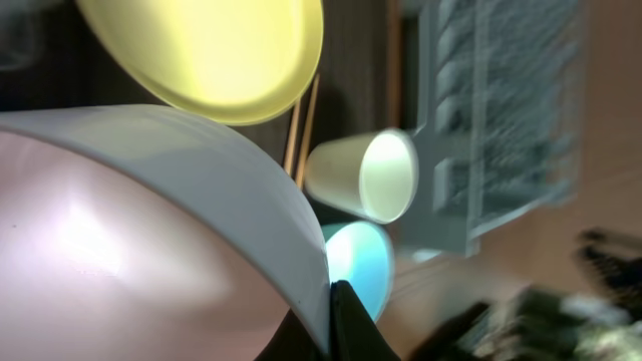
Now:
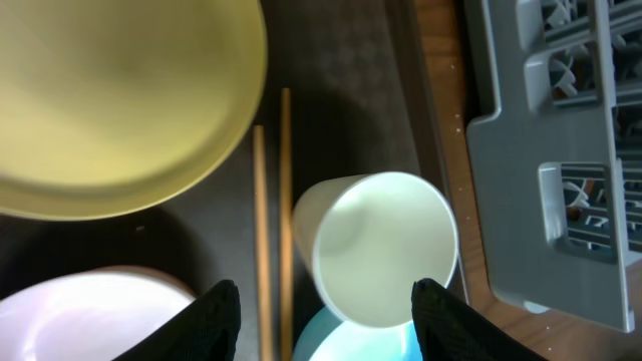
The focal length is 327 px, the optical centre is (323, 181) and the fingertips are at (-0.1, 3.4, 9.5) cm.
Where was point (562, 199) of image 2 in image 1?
[447, 182]
